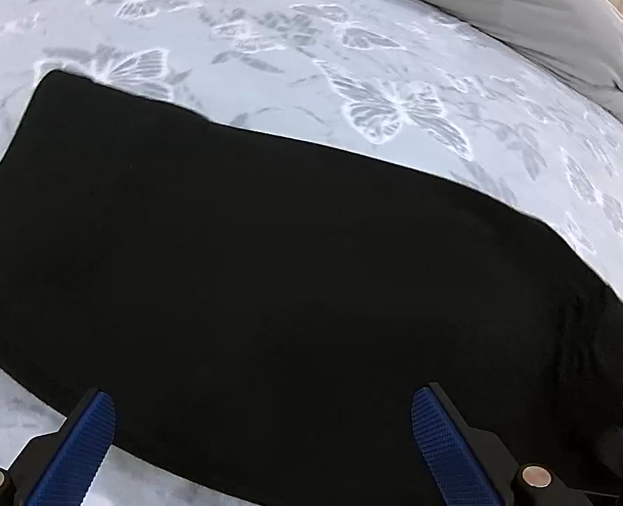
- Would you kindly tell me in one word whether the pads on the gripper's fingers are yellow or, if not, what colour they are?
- Blue
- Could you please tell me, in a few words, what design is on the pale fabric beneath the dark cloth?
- White butterflies and grey leaves
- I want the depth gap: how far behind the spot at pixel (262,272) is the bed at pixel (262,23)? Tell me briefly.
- 22.4 cm.
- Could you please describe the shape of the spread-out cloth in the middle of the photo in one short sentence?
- It is roughly rectangular, with rounded corners and slightly curved edges.
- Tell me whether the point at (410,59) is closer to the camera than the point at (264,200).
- no
